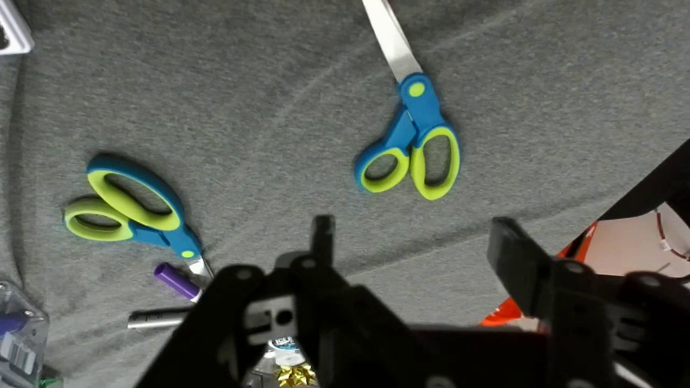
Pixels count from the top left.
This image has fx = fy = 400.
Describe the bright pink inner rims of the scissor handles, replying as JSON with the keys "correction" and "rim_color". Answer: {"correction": "The inner rims of the scissor handles are not pink.", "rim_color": "lime green"}
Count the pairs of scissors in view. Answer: Two pairs
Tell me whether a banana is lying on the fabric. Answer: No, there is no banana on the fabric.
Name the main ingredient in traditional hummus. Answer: Chickpeas
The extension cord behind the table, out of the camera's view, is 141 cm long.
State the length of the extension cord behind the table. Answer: The extension cord behind the table is 141 cm long.
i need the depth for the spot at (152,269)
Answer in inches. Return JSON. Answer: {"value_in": 14.8}
